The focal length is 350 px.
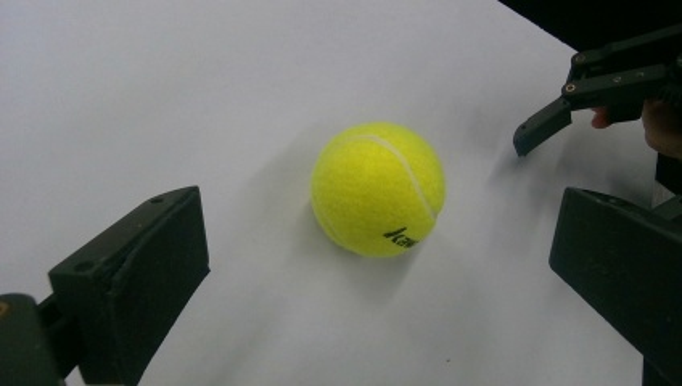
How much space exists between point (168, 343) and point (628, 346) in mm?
262

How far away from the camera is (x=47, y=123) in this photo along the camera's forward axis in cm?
18.1

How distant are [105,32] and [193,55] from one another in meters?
0.053

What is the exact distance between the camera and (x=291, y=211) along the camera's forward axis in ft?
0.643

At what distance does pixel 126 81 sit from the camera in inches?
8.07

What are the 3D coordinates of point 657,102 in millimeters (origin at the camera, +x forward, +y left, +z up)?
(207, -189, 55)

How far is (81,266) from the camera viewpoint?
0.059 meters

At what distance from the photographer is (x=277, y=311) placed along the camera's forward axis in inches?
6.67

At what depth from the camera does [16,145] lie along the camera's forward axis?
0.172 m

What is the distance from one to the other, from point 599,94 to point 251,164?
0.213 meters

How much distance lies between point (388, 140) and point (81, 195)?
0.151m

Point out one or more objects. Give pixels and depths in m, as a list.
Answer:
- ball [378,188]: 0.145 m

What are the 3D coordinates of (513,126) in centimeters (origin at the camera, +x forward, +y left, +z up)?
(28.2, -14.0, 5.4)

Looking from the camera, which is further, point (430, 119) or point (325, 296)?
point (430, 119)

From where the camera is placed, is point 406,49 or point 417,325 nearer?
point 417,325

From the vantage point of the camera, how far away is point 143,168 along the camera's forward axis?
0.184 meters

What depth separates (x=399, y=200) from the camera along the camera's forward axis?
0.146 meters
